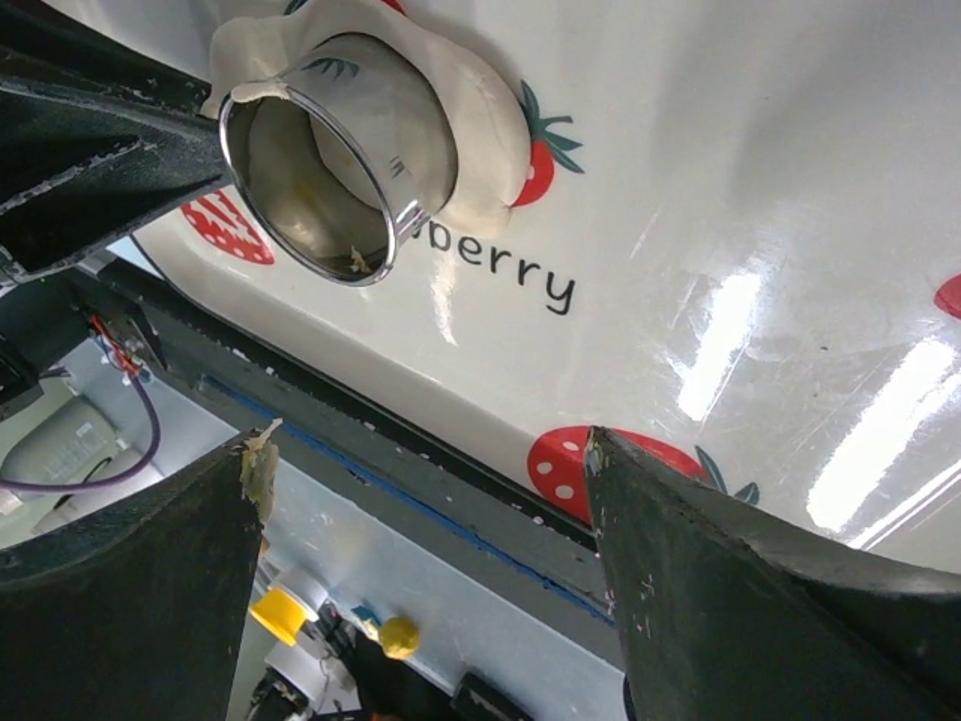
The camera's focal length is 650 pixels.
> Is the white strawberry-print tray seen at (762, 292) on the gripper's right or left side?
right
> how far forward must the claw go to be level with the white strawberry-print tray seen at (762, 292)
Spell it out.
one inch
